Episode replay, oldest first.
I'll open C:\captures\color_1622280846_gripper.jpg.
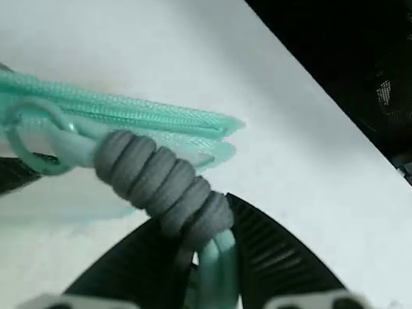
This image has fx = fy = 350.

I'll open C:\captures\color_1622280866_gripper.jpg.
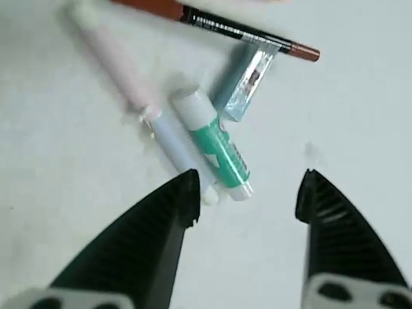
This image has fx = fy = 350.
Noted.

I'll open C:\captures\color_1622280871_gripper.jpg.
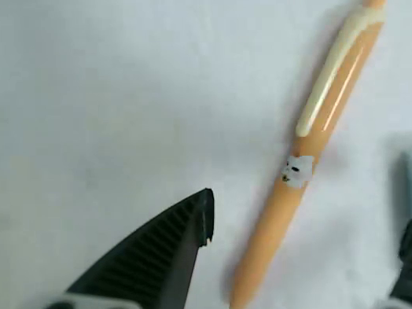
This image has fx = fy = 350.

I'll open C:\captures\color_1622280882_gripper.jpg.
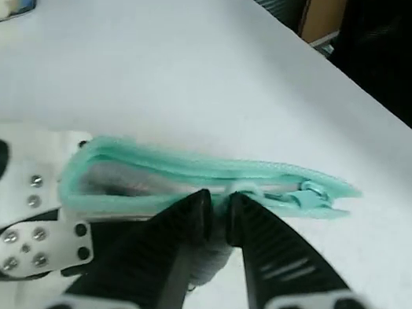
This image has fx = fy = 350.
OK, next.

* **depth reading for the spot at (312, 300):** 3.2 inches
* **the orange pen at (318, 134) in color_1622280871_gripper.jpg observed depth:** 5.7 inches
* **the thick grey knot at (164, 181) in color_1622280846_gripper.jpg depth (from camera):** 3.9 inches
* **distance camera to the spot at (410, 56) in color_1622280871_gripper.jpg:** 5.2 inches
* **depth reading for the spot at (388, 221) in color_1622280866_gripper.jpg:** 14.6 inches
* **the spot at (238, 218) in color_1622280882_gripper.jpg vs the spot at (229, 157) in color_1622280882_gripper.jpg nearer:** the spot at (238, 218) in color_1622280882_gripper.jpg
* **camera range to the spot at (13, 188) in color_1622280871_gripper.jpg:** 6.6 inches
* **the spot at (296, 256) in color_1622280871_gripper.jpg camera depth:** 6.8 inches
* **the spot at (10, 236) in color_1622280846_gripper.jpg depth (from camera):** 12.1 inches
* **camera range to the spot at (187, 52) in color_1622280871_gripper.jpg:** 5.5 inches
